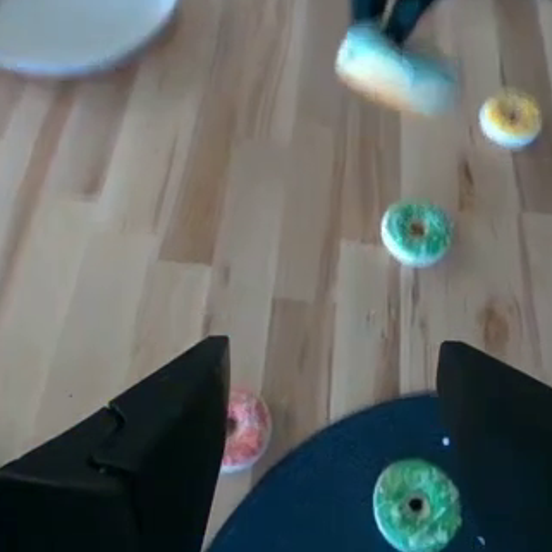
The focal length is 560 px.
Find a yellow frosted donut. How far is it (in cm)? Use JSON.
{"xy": [508, 112], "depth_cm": 44.3}
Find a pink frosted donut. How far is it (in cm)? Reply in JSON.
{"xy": [248, 413], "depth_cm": 32.8}
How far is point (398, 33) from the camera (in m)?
0.324
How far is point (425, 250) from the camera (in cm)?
38.7
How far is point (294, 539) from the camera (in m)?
0.311
